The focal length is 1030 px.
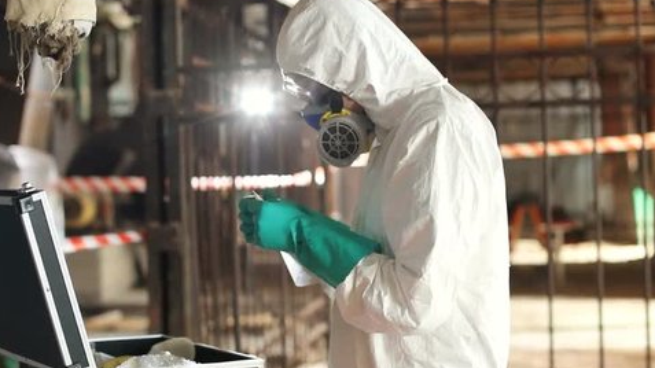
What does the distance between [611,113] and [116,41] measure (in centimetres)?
545

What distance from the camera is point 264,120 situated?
4.37m

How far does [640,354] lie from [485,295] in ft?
16.8

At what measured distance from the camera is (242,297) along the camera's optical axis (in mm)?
6380

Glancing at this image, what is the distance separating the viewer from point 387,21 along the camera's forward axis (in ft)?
7.05

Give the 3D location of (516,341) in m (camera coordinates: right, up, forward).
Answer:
(1.35, -1.12, 7.39)

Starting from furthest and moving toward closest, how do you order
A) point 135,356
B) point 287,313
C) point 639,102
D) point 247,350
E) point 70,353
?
point 287,313
point 247,350
point 639,102
point 135,356
point 70,353

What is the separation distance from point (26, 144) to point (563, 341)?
3898 mm

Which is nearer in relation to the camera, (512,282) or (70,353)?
(70,353)

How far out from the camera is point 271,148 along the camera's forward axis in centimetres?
592

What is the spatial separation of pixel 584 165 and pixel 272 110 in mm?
7995

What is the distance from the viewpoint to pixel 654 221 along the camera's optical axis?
10.2 m

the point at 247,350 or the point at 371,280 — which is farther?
the point at 247,350

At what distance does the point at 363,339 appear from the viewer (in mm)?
2098

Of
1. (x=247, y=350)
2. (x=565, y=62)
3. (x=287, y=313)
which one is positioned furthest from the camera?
(x=565, y=62)

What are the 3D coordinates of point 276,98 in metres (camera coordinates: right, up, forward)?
(-0.22, 0.37, 4.49)

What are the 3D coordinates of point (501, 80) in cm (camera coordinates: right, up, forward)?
(190, 113, 1129)

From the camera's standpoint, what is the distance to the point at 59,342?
1.88m

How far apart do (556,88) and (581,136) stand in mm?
658

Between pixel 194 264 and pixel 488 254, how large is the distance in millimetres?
2312

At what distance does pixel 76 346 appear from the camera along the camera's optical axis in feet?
6.25

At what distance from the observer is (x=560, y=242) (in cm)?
1041

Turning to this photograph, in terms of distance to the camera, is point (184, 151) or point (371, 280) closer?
point (371, 280)
